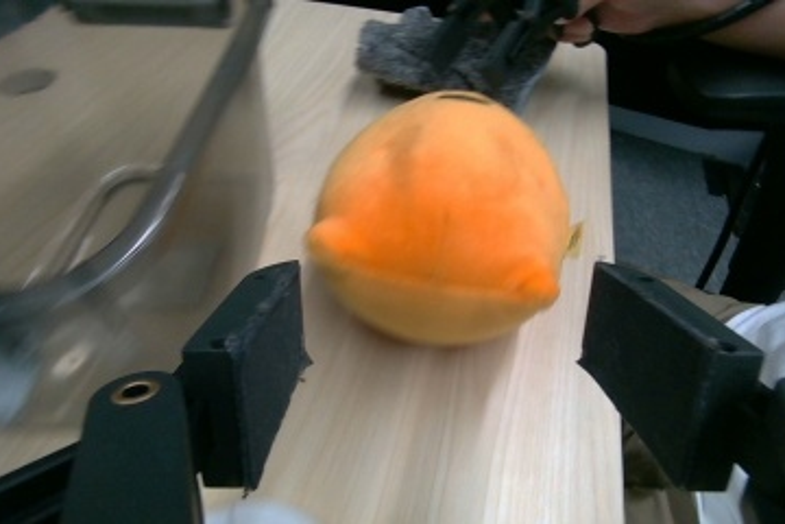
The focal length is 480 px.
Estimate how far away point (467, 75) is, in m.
0.396
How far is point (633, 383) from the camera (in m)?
0.087
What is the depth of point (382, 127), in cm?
23.1
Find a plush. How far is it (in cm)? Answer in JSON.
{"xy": [439, 232], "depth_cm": 18.8}
